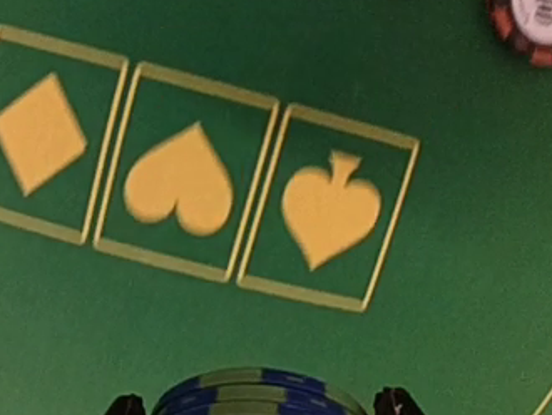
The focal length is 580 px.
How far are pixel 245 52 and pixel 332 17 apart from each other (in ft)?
0.091

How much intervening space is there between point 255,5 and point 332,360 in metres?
0.116

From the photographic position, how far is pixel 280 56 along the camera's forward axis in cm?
16.3

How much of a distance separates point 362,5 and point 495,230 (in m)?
0.086

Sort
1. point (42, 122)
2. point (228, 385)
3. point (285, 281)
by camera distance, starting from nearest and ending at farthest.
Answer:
point (228, 385) → point (42, 122) → point (285, 281)

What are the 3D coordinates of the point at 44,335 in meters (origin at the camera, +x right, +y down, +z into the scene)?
(-0.075, 0.043, 0.175)

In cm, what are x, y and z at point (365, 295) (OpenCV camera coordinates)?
(2.9, 2.9, 18.4)

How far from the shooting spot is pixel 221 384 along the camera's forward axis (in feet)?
0.285

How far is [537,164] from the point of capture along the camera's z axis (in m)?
0.181

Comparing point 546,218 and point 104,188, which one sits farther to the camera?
point 546,218

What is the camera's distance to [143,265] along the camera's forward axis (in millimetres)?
173

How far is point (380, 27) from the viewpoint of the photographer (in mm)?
164

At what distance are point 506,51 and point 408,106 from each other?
0.126ft

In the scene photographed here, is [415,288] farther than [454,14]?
Yes

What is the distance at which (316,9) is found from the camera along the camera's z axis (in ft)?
0.528

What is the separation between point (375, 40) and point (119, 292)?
0.359 feet

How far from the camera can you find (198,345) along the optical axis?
0.182 m

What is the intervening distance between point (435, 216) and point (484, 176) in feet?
0.068

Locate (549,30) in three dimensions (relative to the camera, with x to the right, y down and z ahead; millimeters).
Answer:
(88, -54, 164)

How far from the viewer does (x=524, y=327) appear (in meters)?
0.196

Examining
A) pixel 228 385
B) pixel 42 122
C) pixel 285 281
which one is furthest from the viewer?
pixel 285 281

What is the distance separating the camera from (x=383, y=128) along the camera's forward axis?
17.2 cm

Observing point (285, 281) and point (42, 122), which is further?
point (285, 281)
